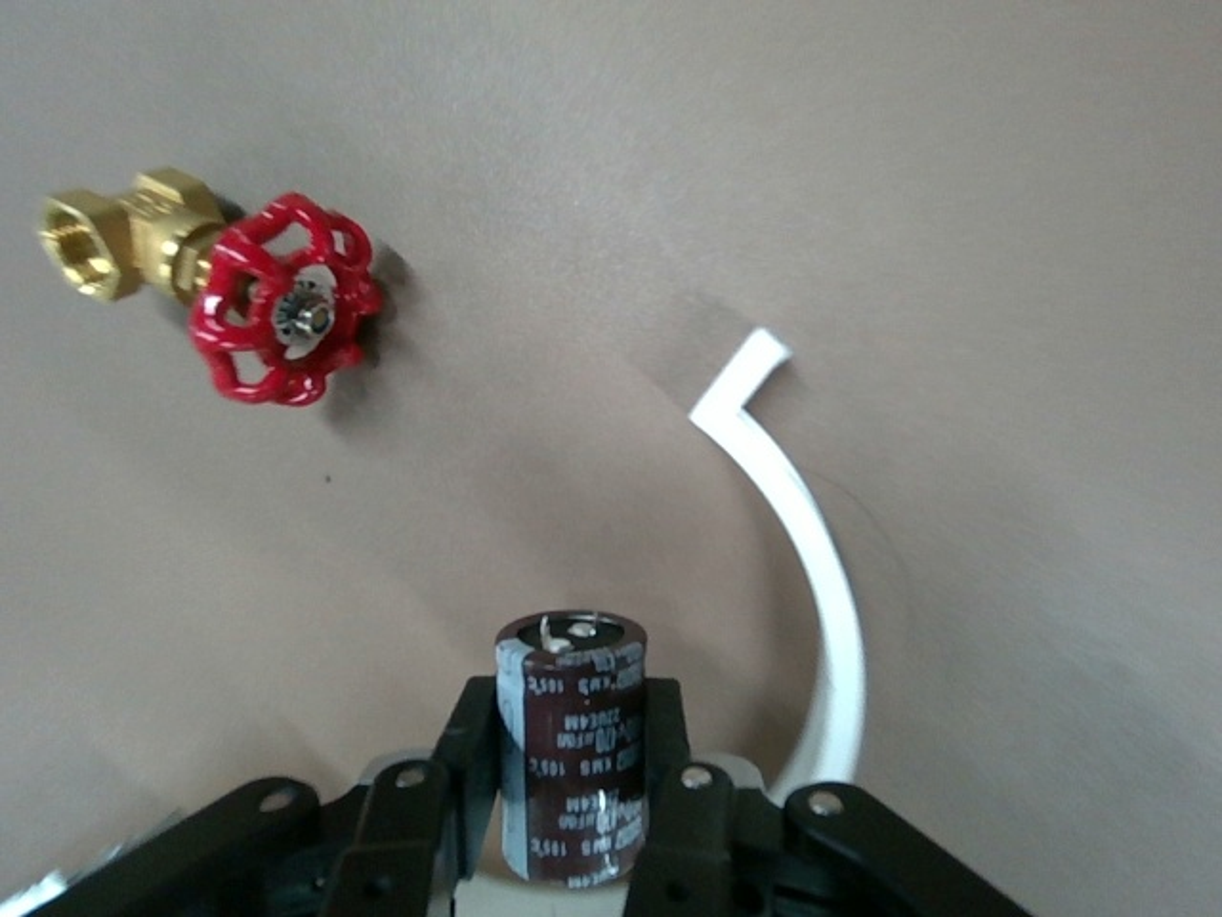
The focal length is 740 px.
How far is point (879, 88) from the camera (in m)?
0.17
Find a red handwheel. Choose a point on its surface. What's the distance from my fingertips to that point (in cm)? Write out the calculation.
Where the fingertips would meet: at (570, 746), depth: about 16.4 cm
Red handwheel: at (291, 310), depth: about 16.6 cm
Forward = object depth - fingertip depth = 16.6 - 16.4 = 0.2 cm
Right of the fingertips: about -6.3 cm
Down from the fingertips: about -9.7 cm
Total distance = sqrt(forward^2 + right^2 + down^2) = sqrt(0.2^2 + (-6.3)^2 + (-9.7)^2) = 11.6 cm
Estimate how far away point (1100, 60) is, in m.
0.17
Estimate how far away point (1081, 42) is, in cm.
16.6
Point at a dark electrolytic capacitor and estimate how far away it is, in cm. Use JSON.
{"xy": [569, 667], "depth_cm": 13.5}
